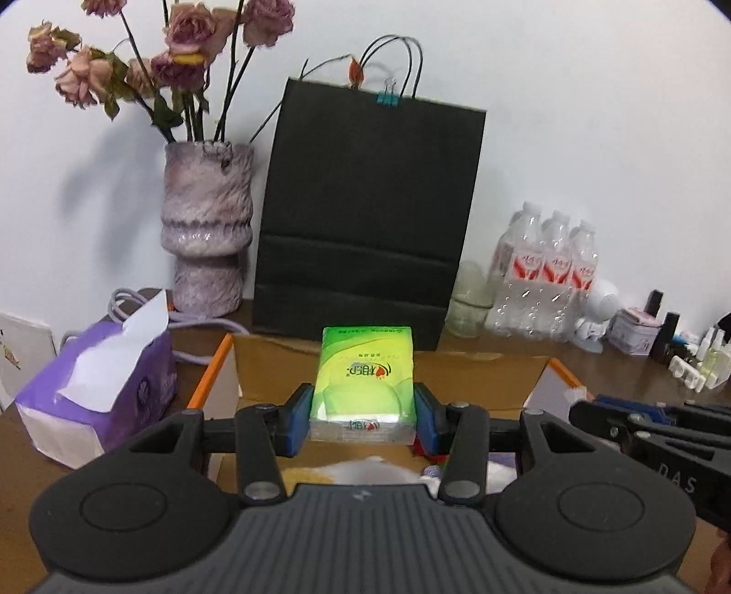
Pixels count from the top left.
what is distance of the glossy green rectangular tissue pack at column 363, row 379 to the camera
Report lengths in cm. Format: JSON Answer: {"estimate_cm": 15.1}
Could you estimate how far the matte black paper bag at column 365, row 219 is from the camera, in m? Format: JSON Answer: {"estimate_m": 0.404}
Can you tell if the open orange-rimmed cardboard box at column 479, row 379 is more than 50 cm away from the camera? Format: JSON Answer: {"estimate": false}
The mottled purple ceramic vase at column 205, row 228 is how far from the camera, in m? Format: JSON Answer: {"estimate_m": 0.387}
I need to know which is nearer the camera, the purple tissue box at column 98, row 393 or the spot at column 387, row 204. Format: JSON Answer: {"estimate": "purple tissue box at column 98, row 393"}
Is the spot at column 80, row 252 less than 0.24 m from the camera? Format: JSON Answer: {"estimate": false}
